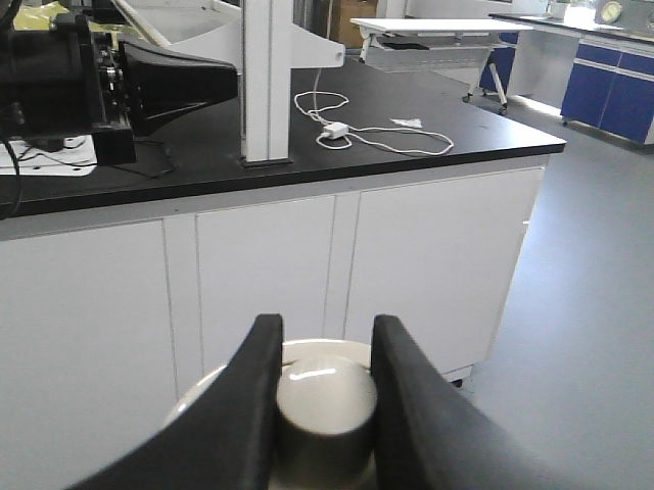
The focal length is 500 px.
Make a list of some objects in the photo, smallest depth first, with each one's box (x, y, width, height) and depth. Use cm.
1. white cabinet: [197, 196, 138, 175]; 105.0 cm
2. white cabinet: [345, 168, 198, 205]; 126.0 cm
3. white paper: [390, 118, 33, 11]; 131.3 cm

